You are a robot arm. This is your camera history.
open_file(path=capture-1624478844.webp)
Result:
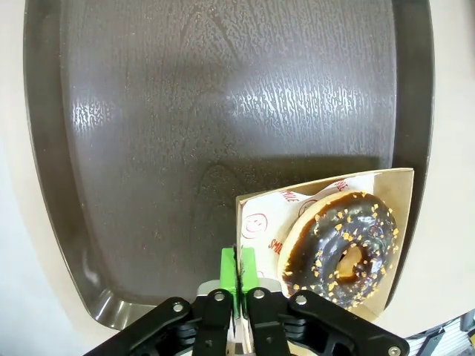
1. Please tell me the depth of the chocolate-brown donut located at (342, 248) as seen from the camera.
15.5 cm
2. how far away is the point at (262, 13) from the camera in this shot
15.3 cm
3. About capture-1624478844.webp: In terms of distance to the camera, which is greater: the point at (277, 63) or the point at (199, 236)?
The point at (199, 236)
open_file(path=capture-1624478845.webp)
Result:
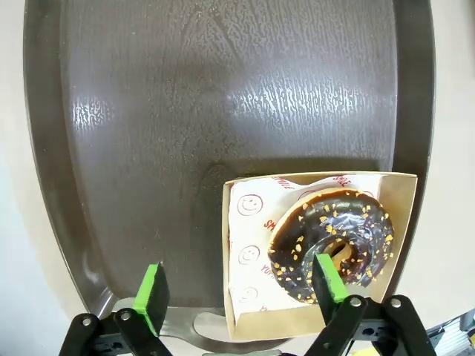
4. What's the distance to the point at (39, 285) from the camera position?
23.3 cm
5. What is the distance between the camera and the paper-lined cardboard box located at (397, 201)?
16.8 cm
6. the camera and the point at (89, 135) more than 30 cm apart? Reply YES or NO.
NO
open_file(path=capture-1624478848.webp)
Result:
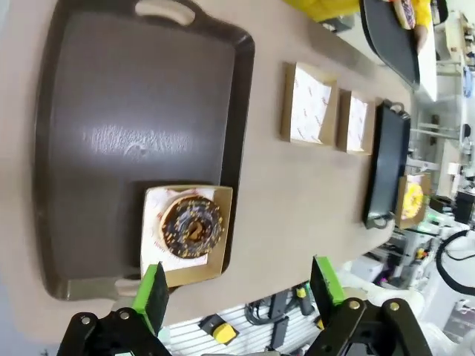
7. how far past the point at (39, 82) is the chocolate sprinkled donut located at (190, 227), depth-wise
12.7 cm
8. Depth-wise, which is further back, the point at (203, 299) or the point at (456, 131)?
The point at (456, 131)
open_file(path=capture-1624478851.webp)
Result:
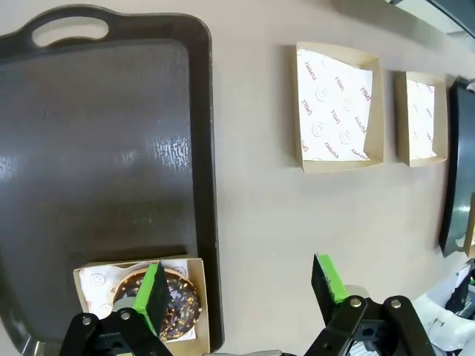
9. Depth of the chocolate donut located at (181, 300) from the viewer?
25.6 cm
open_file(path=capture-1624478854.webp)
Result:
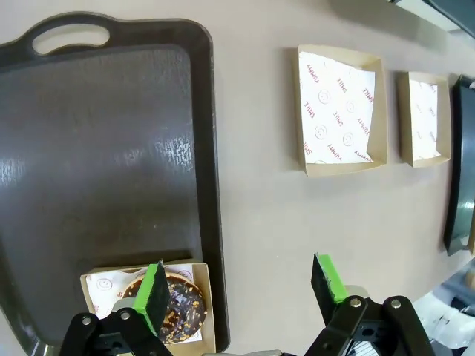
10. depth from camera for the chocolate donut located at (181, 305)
25.8 cm
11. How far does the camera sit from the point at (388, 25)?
32.2 cm
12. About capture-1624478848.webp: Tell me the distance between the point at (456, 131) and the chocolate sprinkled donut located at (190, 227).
417.0 cm
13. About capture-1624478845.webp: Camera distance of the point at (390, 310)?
8.4 cm
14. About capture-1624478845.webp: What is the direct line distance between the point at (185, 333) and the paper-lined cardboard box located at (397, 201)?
21.1 cm
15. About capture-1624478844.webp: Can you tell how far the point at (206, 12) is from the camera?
15.2 cm
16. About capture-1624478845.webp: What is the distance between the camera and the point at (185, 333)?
21.8 cm
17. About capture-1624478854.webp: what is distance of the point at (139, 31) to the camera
21.8 cm
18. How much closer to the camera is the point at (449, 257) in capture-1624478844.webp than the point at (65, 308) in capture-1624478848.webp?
7.6 cm
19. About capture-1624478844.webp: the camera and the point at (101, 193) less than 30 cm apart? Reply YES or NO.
YES
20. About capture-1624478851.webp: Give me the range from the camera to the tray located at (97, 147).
23.8 cm
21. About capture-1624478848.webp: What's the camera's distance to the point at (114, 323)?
8.2 cm
